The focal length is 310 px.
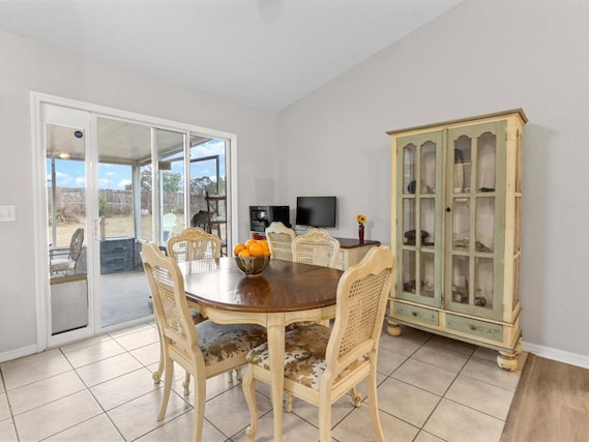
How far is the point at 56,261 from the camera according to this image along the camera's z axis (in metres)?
2.81

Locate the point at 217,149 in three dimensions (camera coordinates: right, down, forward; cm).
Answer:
(-95, -90, 400)

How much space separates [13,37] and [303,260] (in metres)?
2.82

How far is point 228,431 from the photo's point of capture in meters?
1.73

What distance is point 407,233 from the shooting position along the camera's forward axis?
110 inches

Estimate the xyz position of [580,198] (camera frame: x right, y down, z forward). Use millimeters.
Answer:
(2149, -171, 2281)

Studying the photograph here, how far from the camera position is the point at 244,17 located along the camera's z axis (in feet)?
8.67

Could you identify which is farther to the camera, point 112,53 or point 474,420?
point 112,53

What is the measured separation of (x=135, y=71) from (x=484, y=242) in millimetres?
3499

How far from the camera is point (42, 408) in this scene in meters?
1.96

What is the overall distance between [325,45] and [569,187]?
247 centimetres

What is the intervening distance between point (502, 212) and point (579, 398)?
1.26 m

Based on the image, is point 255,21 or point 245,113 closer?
point 255,21

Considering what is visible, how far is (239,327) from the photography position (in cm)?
188

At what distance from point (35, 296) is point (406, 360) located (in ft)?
9.95

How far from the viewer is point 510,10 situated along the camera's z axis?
254cm

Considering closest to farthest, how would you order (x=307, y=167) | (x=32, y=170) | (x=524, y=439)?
1. (x=524, y=439)
2. (x=32, y=170)
3. (x=307, y=167)

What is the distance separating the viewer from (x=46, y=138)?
107 inches

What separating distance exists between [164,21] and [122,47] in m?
0.49

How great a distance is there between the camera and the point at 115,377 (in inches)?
90.3

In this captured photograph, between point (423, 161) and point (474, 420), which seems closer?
point (474, 420)

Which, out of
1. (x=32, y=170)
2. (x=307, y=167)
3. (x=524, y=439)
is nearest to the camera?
(x=524, y=439)

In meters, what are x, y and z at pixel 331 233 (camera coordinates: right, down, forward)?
(0.46, 0.15, 3.85)
